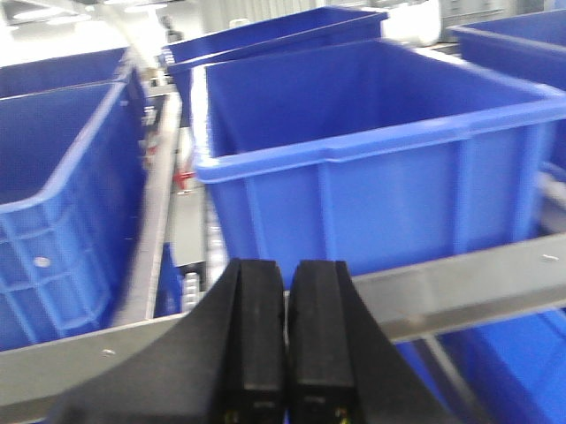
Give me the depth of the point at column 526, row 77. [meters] About 0.662 meters.
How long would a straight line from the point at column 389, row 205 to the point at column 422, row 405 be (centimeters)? They're about 36.1 centimeters apart.
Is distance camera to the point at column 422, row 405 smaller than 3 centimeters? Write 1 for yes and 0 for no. 0
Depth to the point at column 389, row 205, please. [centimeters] It's roughly 41.7 centimeters from the lens.
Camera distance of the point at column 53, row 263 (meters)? About 0.388 meters from the camera.
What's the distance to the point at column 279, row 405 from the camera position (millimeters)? Roughly 80 millimeters.
